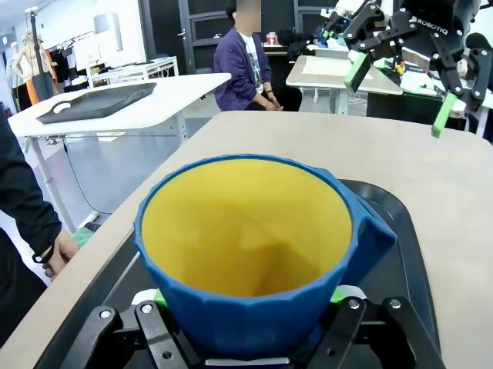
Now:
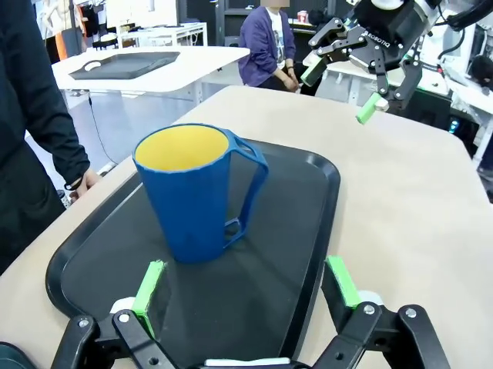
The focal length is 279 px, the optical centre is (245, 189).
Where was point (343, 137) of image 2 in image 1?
[378, 155]
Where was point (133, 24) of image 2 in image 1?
[103, 65]
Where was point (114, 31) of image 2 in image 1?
[84, 73]
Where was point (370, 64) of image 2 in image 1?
[433, 57]
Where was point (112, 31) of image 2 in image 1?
[82, 73]
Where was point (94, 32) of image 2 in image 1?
[65, 77]
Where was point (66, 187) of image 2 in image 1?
[35, 259]
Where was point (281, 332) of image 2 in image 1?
out of view
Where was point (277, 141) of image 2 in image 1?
hidden
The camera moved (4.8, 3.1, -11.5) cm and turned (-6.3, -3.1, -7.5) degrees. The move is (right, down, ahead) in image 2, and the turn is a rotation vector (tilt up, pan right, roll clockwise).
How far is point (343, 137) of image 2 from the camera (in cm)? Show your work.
Match in image 1: (378, 155)
Lens distortion: too large to triangulate
Depth by eye ~ 47.6 cm
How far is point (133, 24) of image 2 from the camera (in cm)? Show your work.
Match in image 1: (103, 65)
Lens distortion: too large to triangulate
Depth by eye ~ 396.6 cm
